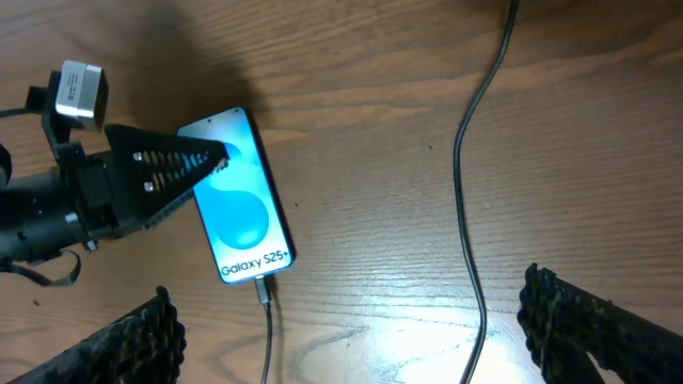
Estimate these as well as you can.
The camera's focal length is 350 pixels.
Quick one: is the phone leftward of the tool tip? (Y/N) Y.
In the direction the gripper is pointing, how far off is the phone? 21.9 cm.
